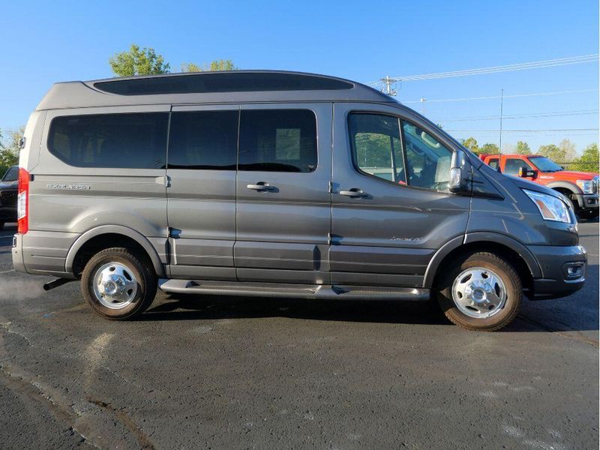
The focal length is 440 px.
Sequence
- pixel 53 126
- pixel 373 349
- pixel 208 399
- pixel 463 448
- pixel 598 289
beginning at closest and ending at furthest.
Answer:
pixel 463 448 → pixel 208 399 → pixel 373 349 → pixel 53 126 → pixel 598 289

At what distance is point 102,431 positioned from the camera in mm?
2627

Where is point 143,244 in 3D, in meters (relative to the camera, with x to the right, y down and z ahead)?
(-1.58, 0.19, 4.43)

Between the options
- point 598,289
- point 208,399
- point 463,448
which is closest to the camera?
point 463,448

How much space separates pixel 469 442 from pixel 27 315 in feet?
15.1

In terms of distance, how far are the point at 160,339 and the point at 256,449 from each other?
6.46 feet

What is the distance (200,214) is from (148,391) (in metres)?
1.76

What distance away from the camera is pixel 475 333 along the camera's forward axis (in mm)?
4211

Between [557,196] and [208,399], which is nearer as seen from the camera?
[208,399]

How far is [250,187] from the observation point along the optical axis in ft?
13.8

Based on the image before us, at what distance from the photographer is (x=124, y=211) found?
4398mm

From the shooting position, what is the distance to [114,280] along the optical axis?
14.8 feet

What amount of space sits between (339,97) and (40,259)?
11.5ft

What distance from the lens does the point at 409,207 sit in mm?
4078

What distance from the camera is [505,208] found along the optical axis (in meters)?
4.02

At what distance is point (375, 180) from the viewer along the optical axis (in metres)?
4.12

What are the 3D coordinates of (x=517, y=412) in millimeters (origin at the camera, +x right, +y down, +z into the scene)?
(1408, 1214, 2828)

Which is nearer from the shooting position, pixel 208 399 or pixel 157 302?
pixel 208 399

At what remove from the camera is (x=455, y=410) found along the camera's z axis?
9.37 ft

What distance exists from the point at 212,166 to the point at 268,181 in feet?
1.95

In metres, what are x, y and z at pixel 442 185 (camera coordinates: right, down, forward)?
(1.34, -0.37, 4.11)

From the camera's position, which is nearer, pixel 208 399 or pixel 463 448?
pixel 463 448

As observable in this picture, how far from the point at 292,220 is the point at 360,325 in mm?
1302
